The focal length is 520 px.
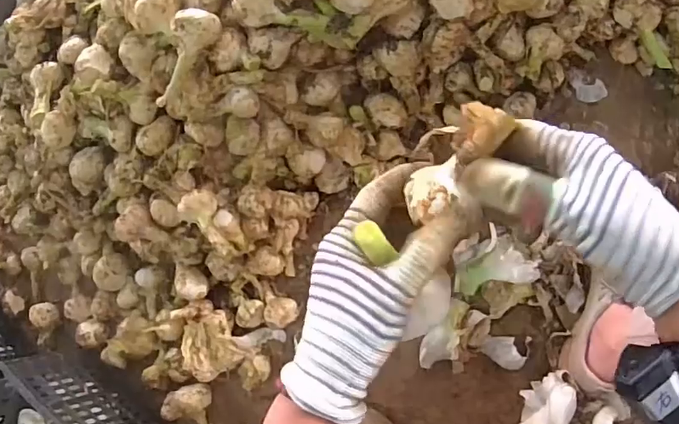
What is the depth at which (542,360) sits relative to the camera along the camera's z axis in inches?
25.26

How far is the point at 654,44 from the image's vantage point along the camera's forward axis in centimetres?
60.7

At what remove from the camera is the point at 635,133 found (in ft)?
2.13

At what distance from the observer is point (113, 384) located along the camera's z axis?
0.79 metres

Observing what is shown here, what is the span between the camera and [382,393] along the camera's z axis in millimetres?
704

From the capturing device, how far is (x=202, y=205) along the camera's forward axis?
2.104ft

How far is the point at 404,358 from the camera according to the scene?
0.69 metres
